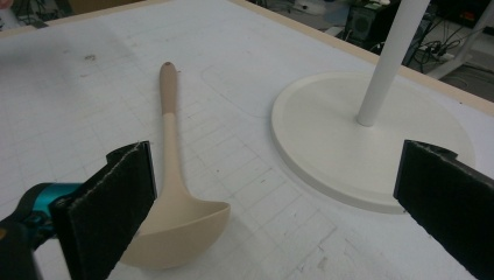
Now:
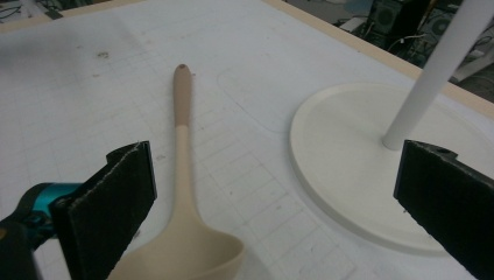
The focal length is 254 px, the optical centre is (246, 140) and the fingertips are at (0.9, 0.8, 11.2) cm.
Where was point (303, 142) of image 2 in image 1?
[284, 124]
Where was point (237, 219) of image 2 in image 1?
[223, 193]
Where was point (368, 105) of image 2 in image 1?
[343, 90]
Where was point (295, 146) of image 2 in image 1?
[276, 128]
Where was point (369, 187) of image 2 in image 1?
[347, 158]
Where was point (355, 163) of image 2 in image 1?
[333, 139]
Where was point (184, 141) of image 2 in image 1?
[171, 129]
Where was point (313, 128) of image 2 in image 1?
[293, 112]
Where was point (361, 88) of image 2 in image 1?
[336, 76]
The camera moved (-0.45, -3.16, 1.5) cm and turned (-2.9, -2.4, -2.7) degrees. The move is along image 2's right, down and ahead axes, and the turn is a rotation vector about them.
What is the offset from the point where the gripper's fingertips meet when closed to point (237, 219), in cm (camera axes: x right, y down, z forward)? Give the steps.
Same point in image 1: (223, 193)
Lens distortion: small
With the camera's turn undone = (223, 193) rotated by (2.9, 2.4, 2.7) degrees = (232, 179)
Shift in y = 179 - 219 = -40 px
Pixels from centre = 179 - 140 = 39 px
Depth = (focal length * move down - pixels from centre * move ahead) / shift = (254 * (-3.16) - 39 * 1.5) / (-40) = (-802.64 - 58.5) / (-40) = -861.14 / (-40) = 21.5 cm
Right of the camera = (x - centre x) * depth / focal length = (237 - 246) * 21.5 / 254 = -0.8 cm
Down from the camera = (y - centre y) * depth / focal length = (219 - 140) * 21.5 / 254 = 6.7 cm
From the fingertips = (right, down, depth) - fingertips = (-0.8, 6.7, 21.5) - (0.9, 0.8, 11.2) = (-1.7, 5.9, 10.3) cm
Between the fingers? no
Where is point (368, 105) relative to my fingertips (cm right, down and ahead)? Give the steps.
Same point in image 1: (343, 90)
Lens distortion: small
With the camera's turn undone = (343, 90) rotated by (2.9, 2.4, 2.7) degrees = (359, 81)
Shift in y = 81 - 105 = -24 px
Pixels from centre = 81 - 140 = -59 px
Depth = (focal length * move down - pixels from centre * move ahead) / shift = (254 * (-3.16) - (-59) * 1.5) / (-24) = (-802.64 - (-88.5)) / (-24) = -714.14 / (-24) = 29.8 cm
Right of the camera ≈ 14.5 cm
Down from the camera ≈ -4.1 cm
From the fingertips = (right, down, depth) - fingertips = (14.5, -4.1, 29.8) - (0.9, 0.8, 11.2) = (13.6, -4.9, 18.6) cm
Between the fingers? no
